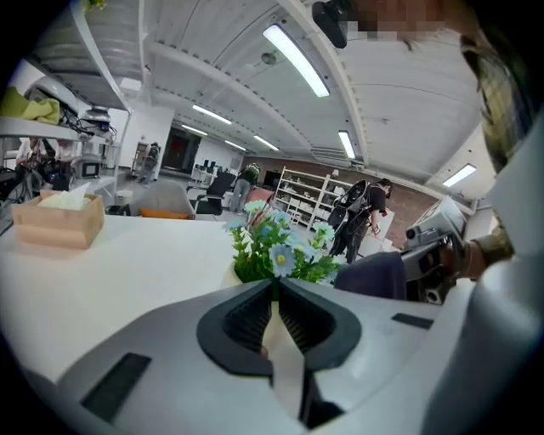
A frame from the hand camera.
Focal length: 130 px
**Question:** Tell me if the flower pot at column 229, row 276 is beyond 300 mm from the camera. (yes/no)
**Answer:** No.

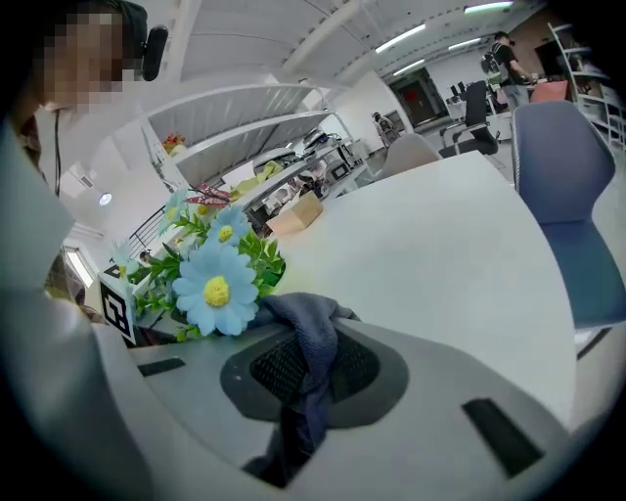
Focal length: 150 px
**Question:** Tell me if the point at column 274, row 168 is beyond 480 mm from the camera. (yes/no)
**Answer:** Yes.

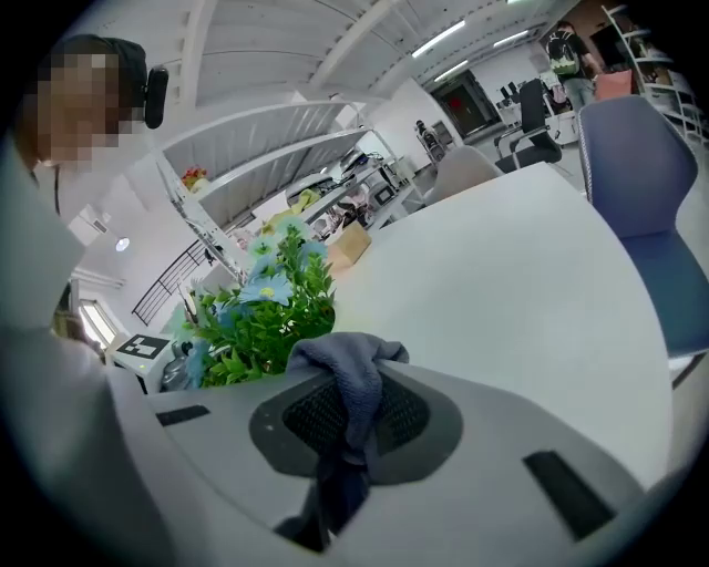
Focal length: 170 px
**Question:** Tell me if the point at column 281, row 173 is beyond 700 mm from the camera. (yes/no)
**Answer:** Yes.

